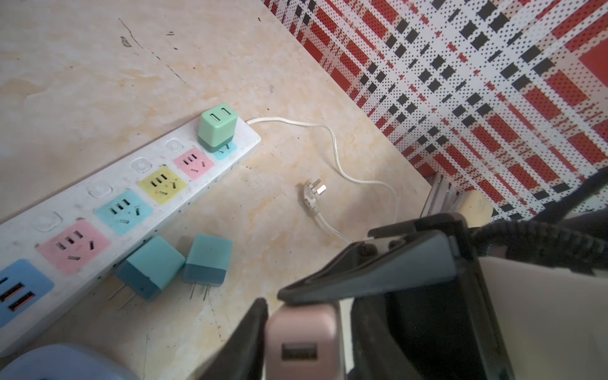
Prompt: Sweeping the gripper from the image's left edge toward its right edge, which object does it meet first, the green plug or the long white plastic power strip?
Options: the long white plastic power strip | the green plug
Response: the long white plastic power strip

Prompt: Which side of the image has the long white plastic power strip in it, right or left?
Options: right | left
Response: left

